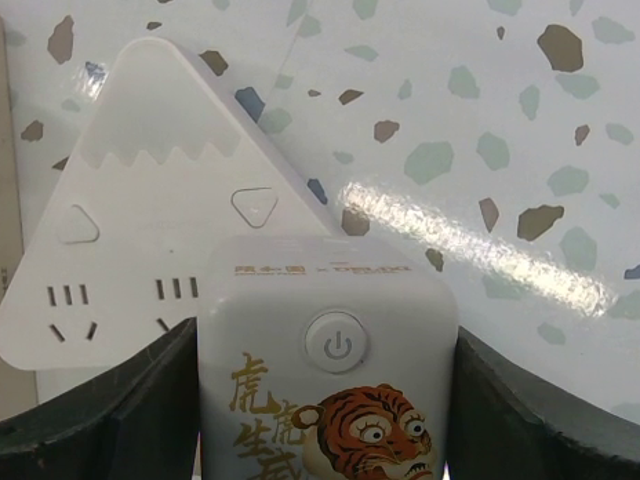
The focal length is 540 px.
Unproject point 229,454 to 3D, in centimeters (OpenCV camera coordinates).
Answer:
(-1.9, 4.6, 11.3)

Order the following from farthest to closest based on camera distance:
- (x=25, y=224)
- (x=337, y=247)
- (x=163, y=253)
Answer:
1. (x=25, y=224)
2. (x=163, y=253)
3. (x=337, y=247)

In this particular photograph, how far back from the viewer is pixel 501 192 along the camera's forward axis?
0.722 ft

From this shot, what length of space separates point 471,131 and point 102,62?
0.527 ft

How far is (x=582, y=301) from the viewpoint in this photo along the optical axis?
21.4cm

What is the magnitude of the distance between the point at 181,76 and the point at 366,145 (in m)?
0.079

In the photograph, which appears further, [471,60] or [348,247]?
[471,60]

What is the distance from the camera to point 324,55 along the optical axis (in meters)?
0.231

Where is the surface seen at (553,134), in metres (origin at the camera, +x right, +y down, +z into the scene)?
(0.095, -0.043, 0.219)

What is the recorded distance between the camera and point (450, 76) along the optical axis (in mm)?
225

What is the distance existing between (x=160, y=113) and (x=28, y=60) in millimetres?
101

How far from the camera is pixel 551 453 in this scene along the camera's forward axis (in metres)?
0.068

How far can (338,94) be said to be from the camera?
0.229 meters

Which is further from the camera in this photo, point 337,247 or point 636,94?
point 636,94

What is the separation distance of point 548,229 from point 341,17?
0.122 m

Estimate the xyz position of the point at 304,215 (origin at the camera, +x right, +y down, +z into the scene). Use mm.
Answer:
(-5, -8, 188)

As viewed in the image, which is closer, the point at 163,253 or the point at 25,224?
the point at 163,253

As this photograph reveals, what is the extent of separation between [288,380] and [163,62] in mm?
124

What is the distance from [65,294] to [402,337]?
0.140m

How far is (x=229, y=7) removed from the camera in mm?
236

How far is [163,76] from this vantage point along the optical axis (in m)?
0.186

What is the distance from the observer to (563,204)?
217mm

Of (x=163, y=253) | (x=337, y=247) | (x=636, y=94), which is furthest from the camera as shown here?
(x=636, y=94)
